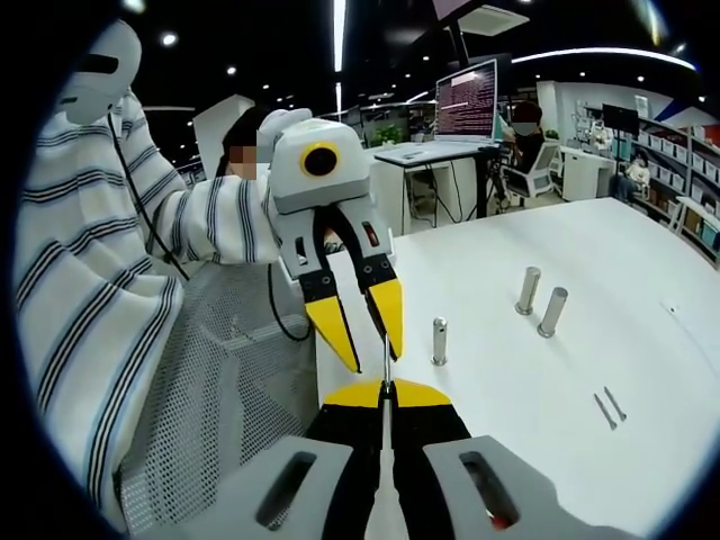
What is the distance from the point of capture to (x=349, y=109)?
422.3 cm

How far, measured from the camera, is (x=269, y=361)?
0.259 m

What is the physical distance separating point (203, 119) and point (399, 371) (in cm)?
484.1

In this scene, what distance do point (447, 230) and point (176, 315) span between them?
0.519 meters

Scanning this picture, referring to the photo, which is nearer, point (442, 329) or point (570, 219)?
point (442, 329)

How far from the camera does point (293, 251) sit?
0.159m

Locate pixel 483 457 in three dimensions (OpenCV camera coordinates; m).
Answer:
(0.029, 0.049, 0.045)

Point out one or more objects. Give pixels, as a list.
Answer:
- cotter pin (385, 369)

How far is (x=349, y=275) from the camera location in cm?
43.4

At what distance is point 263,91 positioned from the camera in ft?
10.740

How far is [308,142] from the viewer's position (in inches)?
5.22

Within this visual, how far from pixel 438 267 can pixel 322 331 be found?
0.310 m

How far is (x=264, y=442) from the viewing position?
0.170 meters

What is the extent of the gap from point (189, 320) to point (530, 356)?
1.265 ft

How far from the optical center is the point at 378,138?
2735 mm

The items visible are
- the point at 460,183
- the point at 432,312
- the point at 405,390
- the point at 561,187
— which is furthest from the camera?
the point at 561,187

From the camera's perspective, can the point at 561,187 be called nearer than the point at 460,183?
No

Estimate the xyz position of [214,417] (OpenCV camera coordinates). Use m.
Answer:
(-0.146, 0.129, 0.150)
